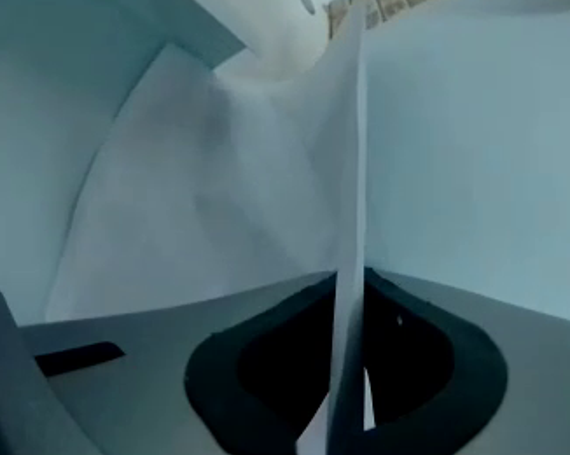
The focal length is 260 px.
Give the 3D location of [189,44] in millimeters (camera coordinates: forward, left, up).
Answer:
(154, 73, 118)

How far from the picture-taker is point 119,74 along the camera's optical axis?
0.132 meters

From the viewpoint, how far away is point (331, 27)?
449 mm

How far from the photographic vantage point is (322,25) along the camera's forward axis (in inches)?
16.51

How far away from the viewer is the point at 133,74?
5.50 inches

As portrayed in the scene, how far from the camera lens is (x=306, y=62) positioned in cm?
33.6

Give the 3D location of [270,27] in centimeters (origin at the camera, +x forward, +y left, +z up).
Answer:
(27.1, 3.1, 24.3)

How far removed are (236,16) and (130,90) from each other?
6.44 inches

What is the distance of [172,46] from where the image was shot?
6.06 inches

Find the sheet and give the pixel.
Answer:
(352, 221)

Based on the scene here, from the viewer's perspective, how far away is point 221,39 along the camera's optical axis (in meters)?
0.148

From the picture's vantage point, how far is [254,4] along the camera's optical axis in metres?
0.247
